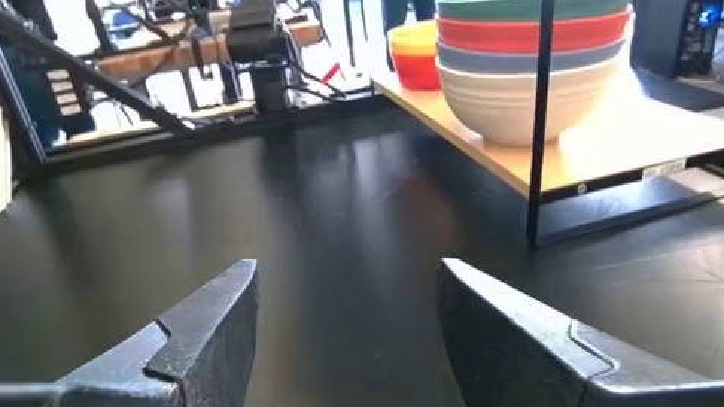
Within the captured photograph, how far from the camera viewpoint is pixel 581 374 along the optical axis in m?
0.064

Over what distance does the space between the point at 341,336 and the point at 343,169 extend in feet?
0.937

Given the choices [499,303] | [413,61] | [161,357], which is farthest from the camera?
[413,61]

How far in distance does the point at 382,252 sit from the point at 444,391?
14.9cm

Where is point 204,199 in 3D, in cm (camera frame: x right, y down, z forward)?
(-18.1, -0.5, 54.4)

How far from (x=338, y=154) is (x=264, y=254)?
228mm

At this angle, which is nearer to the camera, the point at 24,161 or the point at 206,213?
the point at 206,213

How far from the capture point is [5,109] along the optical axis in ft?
1.927

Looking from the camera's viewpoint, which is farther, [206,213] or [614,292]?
[206,213]

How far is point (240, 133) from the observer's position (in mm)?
723

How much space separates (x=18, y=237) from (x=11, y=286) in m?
0.119

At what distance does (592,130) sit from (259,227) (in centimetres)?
32.6

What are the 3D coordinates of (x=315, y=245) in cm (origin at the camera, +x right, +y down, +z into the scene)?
(-4.3, 3.7, 42.9)

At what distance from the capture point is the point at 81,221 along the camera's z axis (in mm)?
529

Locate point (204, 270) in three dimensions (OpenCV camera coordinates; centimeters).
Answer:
(-13.7, 5.8, 41.1)

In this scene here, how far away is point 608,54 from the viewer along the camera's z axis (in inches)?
15.48

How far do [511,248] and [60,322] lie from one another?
0.364 m

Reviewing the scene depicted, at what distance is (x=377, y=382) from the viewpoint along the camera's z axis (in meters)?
0.283

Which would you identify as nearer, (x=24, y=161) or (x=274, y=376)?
(x=274, y=376)

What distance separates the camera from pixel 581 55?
1.241 feet

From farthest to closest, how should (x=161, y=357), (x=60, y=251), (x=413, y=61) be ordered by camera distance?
(x=413, y=61)
(x=60, y=251)
(x=161, y=357)

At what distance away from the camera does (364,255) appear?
0.405 m

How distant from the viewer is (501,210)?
445mm
